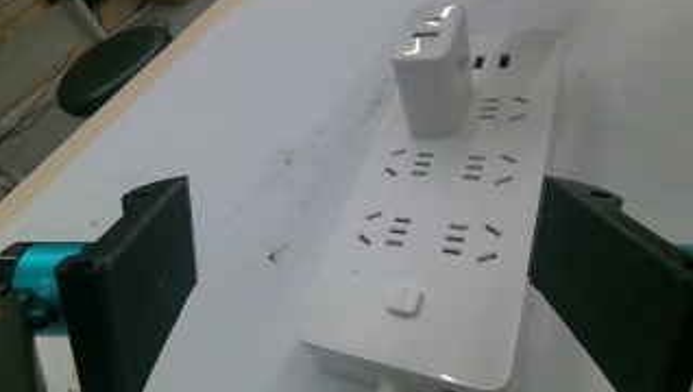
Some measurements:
**Using depth, how far is pixel (x=345, y=81) from pixel (x=59, y=46)?**
The vector from pixel (x=345, y=81) to pixel (x=59, y=46) has a length of 70.1 inches.

**Looking at this photo, would you say pixel (x=232, y=271) is nearer to the camera than pixel (x=463, y=380)? Reply YES or NO.**
NO

**how about pixel (x=127, y=319), is it farther than 5.7 inches from the camera
Reply YES or NO.**
NO

**Between pixel (x=441, y=83) and pixel (x=59, y=46), which is at greater depth?**
Comparing pixel (x=59, y=46) and pixel (x=441, y=83), the more distant object is pixel (x=59, y=46).

**Any idea how far pixel (x=127, y=319) is from pixel (x=441, y=83)?**
As the crow flies, pixel (x=127, y=319) to pixel (x=441, y=83) is 7.3 inches.

**How far is pixel (x=345, y=81) from me, looking through this camera?**
Seen from the camera, pixel (x=345, y=81) lies at a depth of 14.0 inches.

